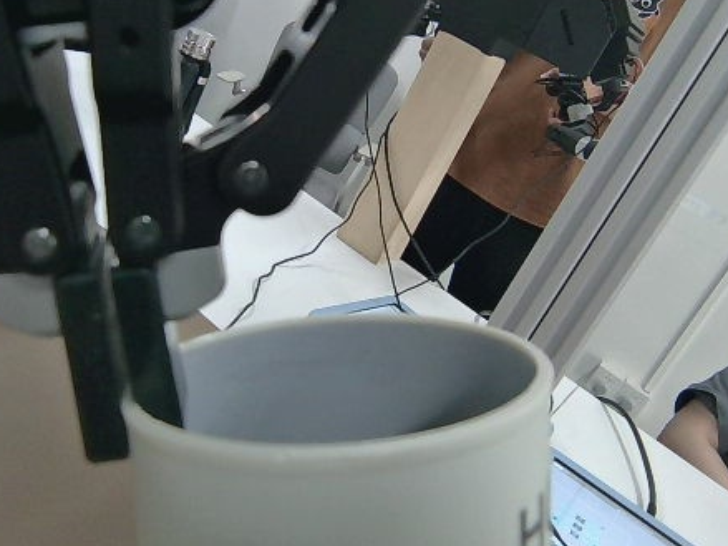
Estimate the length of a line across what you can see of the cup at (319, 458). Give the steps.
Actual size ≈ 7.5 cm
Edges: (133, 458), (549, 458)
Size in pixels = 549 − 133 = 416 px
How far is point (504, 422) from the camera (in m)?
0.13
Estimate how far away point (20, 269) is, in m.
0.13
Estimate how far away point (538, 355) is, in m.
0.15
